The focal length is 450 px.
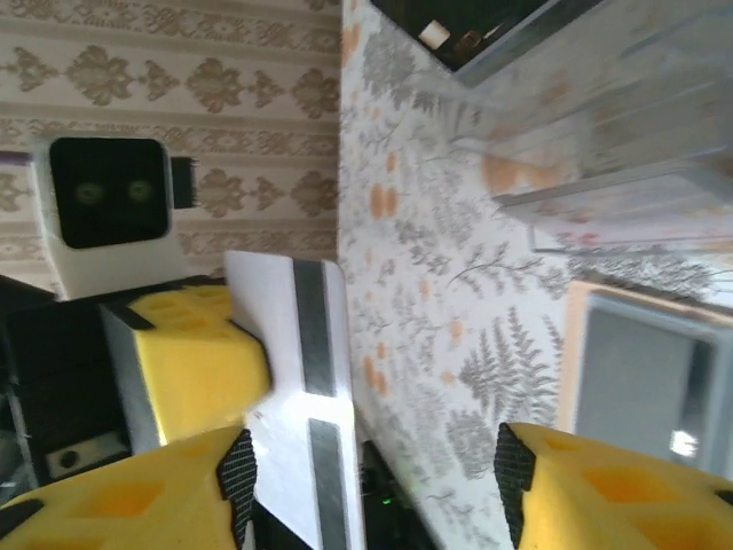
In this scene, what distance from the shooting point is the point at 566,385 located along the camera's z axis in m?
0.23

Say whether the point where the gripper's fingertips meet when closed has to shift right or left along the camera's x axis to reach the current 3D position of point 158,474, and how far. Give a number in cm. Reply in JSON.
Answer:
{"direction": "left", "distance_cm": 3.4}

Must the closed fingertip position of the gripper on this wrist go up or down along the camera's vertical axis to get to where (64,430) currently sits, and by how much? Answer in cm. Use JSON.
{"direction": "down", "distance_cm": 2.0}

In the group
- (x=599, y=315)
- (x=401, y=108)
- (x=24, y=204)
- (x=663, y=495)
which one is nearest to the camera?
(x=663, y=495)

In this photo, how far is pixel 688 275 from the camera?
17.3cm

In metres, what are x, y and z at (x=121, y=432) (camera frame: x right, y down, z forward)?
(-0.096, 0.061, 0.171)

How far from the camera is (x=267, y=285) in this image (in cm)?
11.7

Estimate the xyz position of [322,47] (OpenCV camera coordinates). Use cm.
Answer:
(-6.6, -31.7, 62.2)

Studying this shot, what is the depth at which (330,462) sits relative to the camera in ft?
0.36

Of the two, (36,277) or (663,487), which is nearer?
(663,487)

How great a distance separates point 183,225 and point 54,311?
49.2 cm

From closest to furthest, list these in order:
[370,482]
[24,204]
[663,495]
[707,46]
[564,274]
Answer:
[663,495] → [707,46] → [564,274] → [370,482] → [24,204]

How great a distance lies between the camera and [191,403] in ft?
0.41

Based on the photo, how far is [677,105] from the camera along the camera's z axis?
17.3 centimetres

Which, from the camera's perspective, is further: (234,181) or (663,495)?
(234,181)

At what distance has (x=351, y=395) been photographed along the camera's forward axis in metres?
0.10

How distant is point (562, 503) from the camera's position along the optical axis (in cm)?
6.7

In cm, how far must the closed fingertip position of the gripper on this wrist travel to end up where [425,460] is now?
34.4

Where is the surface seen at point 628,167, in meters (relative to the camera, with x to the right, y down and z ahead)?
(0.114, -0.047, 0.195)

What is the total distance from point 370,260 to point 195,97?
32.4cm

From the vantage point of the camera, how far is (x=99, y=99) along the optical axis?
54.8 centimetres

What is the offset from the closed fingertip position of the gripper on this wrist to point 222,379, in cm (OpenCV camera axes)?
(-4.2, -0.6, 3.1)

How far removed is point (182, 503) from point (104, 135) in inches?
5.76

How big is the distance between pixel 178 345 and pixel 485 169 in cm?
23.2

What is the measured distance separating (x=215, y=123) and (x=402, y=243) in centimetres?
34.3

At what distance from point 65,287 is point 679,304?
0.770ft

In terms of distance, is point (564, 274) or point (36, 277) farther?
point (36, 277)
